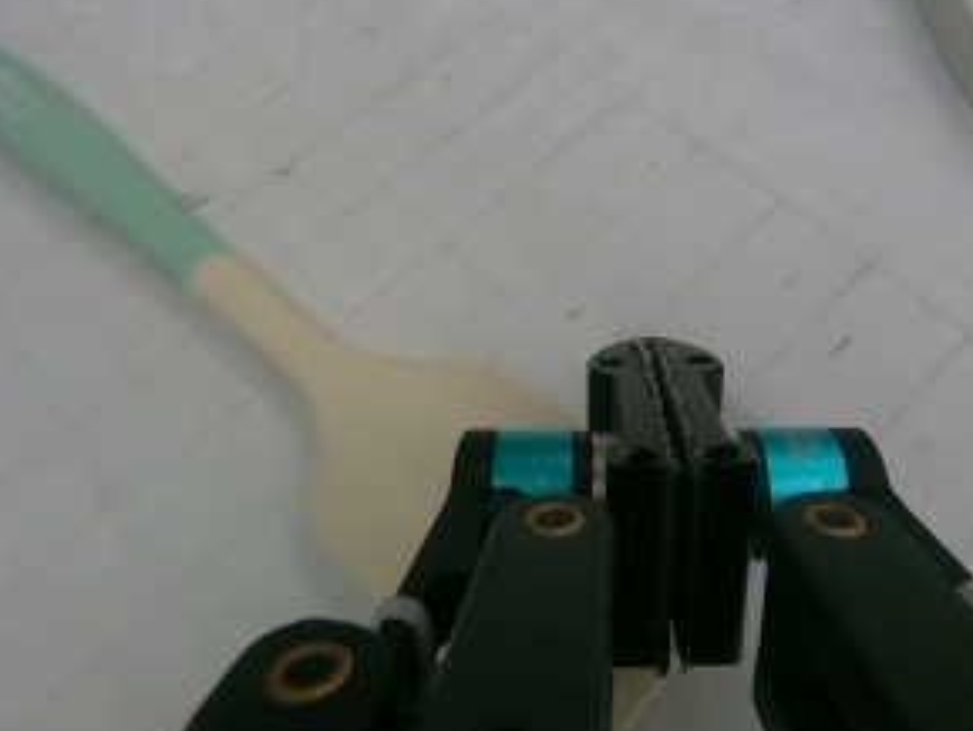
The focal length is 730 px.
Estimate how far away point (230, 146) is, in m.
0.151
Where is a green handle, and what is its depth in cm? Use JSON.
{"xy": [18, 106], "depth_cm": 16.3}
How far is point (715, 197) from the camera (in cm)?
13.4
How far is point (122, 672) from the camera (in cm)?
10.7
